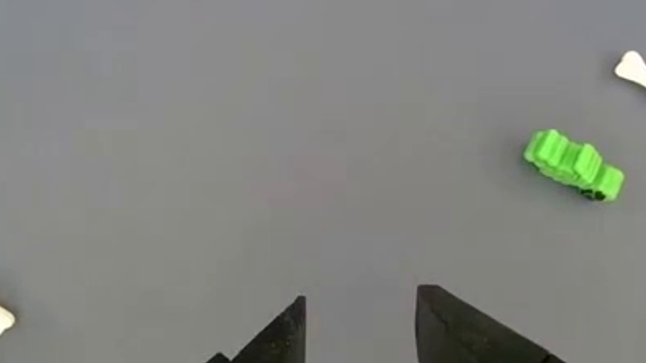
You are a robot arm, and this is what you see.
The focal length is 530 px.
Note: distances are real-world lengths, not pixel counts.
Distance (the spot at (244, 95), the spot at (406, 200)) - 6.7 centimeters
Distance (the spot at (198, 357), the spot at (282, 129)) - 8.3 centimeters
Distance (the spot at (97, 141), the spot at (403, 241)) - 11.1 centimeters
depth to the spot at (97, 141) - 17.9 centimeters
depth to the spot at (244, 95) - 18.5 centimeters
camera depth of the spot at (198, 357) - 17.4 centimeters
